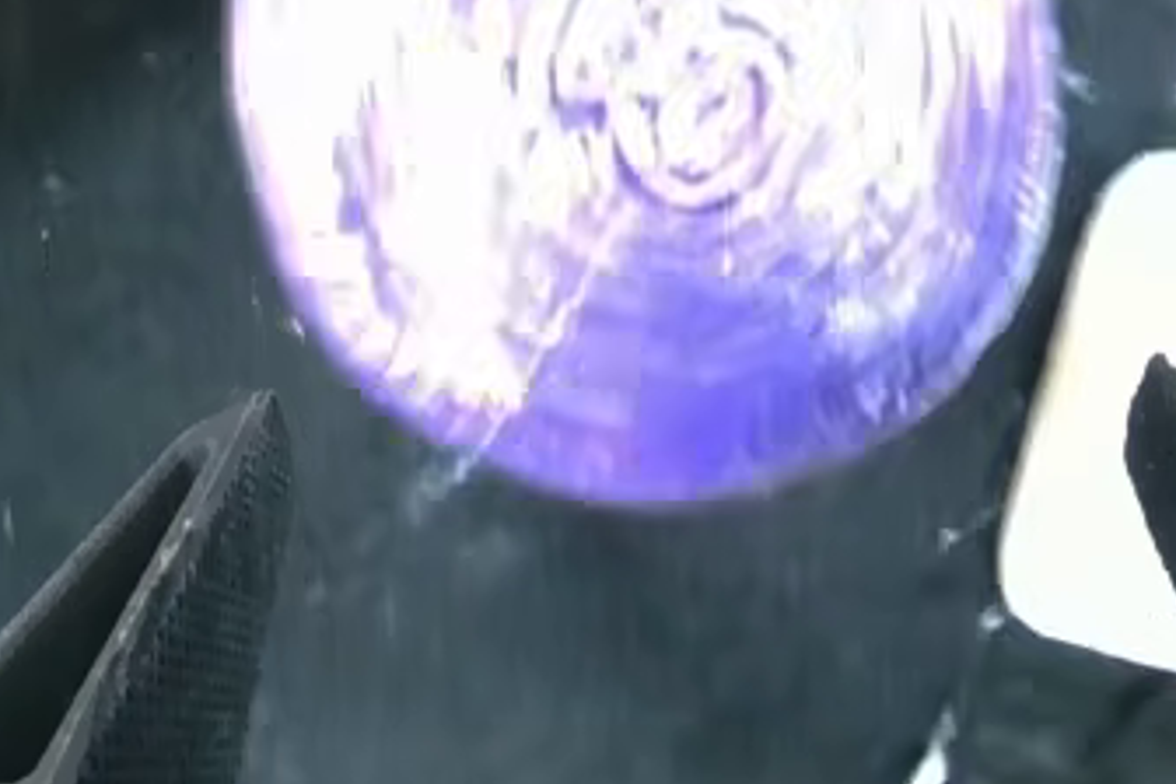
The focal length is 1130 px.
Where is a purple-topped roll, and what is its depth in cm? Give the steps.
Position in the image: (645, 57)
Endpoints: (253, 168), (1055, 168)
Size in pixels = 1055 - 253 = 802 px
Physical size: about 5.9 cm
Distance from the camera = focal length * physical size / size in pixels = 1130 * 5.9 / 802 = 8.3 cm
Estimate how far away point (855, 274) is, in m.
0.082
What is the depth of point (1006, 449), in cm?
20.7
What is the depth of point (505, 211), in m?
0.080
